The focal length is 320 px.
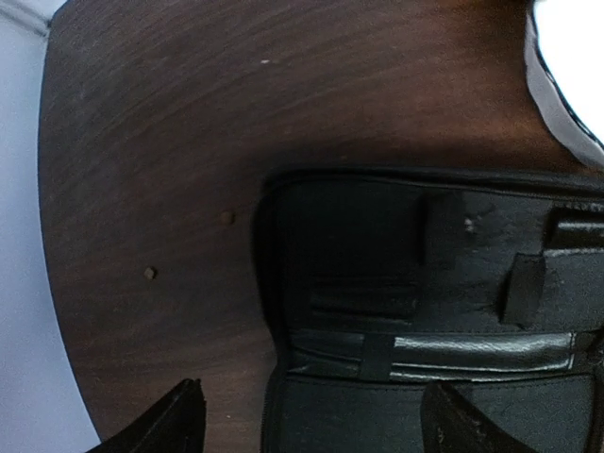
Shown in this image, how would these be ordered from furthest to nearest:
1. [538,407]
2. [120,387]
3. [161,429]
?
[120,387], [538,407], [161,429]

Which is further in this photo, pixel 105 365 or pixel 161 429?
pixel 105 365

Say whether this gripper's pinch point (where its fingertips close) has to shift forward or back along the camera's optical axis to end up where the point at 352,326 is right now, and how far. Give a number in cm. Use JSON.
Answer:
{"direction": "forward", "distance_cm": 7.2}

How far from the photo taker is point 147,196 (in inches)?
8.47

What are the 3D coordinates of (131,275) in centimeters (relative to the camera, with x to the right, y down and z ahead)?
(-13.7, 3.0, 21.7)

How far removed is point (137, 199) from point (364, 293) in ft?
0.59

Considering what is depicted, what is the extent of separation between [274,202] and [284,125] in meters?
0.07

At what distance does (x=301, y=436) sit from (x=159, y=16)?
0.36 meters

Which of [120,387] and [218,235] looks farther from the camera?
[120,387]

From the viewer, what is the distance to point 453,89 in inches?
6.65

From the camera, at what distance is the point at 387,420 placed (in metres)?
0.16

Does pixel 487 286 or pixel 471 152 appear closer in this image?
pixel 487 286

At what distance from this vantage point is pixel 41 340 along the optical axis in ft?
0.75

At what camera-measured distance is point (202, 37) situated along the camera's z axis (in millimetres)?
210

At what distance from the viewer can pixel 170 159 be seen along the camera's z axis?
21.1 centimetres

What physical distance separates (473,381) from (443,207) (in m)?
0.10

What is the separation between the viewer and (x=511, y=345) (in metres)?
0.15

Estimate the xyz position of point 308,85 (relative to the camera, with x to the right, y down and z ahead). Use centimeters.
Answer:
(-0.1, -9.7, 18.9)

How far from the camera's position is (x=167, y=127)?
0.21 meters

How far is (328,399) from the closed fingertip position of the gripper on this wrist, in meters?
0.09

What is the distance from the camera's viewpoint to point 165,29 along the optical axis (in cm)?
22.0

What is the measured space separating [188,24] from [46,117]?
20.6cm

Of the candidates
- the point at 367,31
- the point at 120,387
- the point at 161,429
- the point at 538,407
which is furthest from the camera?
the point at 120,387

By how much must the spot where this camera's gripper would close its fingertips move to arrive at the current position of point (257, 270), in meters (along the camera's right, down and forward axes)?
(-0.028, -0.035, 0.067)

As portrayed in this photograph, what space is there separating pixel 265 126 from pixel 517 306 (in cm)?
18.2

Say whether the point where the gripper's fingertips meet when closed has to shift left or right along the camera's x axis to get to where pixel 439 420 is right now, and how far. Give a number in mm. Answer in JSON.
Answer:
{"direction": "right", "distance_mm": 38}

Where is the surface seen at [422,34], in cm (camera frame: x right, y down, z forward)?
(7.4, -13.4, 17.3)
